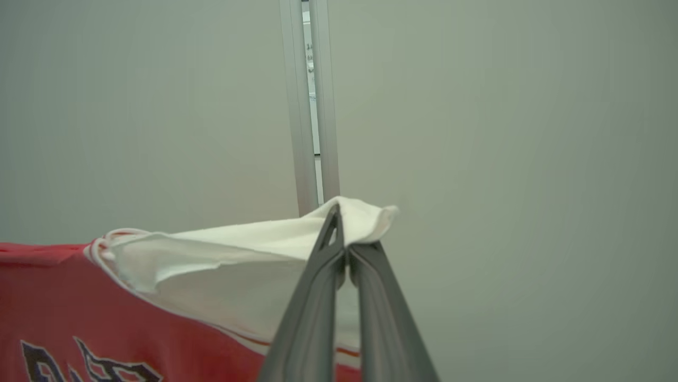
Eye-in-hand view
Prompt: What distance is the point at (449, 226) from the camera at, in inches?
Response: About 15.1 inches from the camera.

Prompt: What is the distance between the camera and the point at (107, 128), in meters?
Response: Depth: 0.387 meters.

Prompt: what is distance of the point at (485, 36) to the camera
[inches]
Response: It's about 13.4 inches away.

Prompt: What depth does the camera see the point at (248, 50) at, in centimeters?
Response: Estimated at 36.2 centimeters.

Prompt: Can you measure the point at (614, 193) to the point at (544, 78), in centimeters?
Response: About 19.7 centimeters apart.

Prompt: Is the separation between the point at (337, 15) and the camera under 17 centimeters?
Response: no

